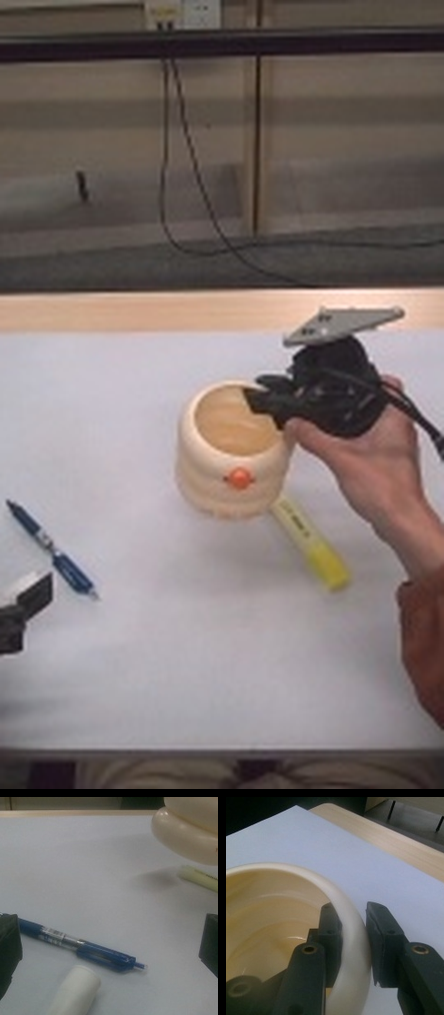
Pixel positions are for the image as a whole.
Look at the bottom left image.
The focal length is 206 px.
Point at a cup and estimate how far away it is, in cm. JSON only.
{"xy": [204, 825], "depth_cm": 19.8}
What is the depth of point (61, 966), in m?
0.168
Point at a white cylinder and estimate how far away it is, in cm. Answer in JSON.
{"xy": [73, 997], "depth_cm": 12.8}
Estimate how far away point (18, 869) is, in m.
0.261
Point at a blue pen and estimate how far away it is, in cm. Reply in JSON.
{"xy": [75, 943], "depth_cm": 17.6}
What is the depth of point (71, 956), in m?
0.177
